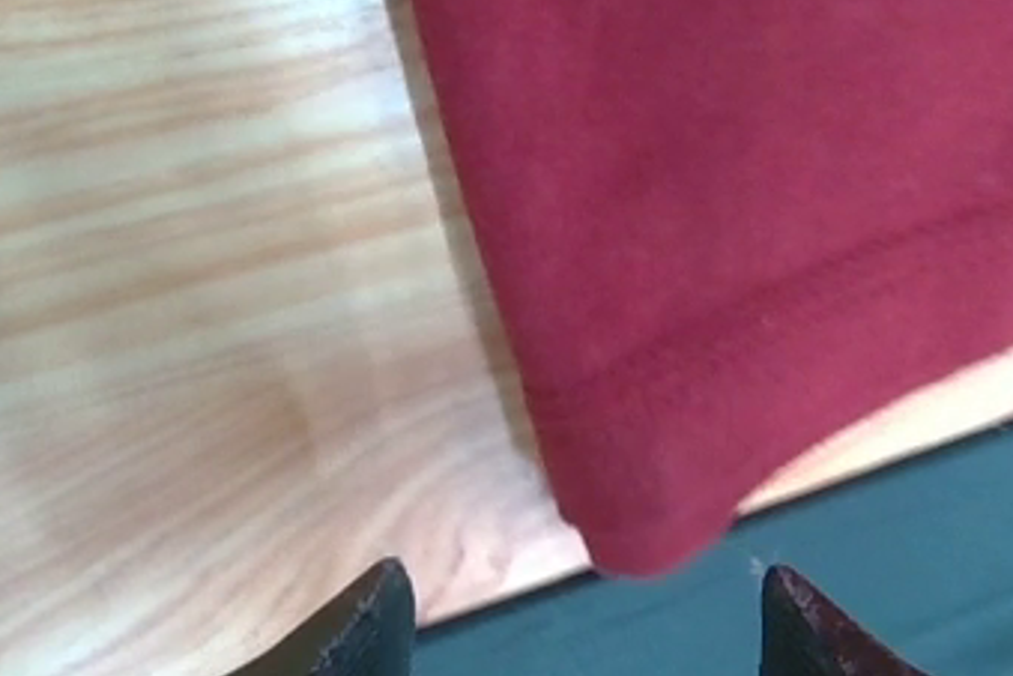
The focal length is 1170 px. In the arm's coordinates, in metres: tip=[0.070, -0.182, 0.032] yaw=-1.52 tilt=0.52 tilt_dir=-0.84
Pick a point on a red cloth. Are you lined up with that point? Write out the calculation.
Red cloth: at (865, 43)
Spot straight below the gripper: (506, 487)
Error right in the picture ≈ 0.050 m
Error up in the picture ≈ 0.060 m
Picture right, in the arm's axes = (cos(yaw), sin(yaw)) = (cos(-1.52), sin(-1.52)) = (0.051, -0.999)
Picture up, in the arm's axes = (-sin(yaw), cos(yaw)) = (0.999, 0.051)
Move = error right × picture right + error up × picture up = 0.050 × (0.051, -0.999) + 0.060 × (0.999, 0.051) = (0.062, -0.047) m
Target = tip + move = (0.070, -0.182) + (0.062, -0.047) = (0.132, -0.229) m
Length of the move = √(0.062² + (-0.047)²) = 0.078 m
Lined up (within 0.02 m)? 0.078 ≥ 0.02, so no
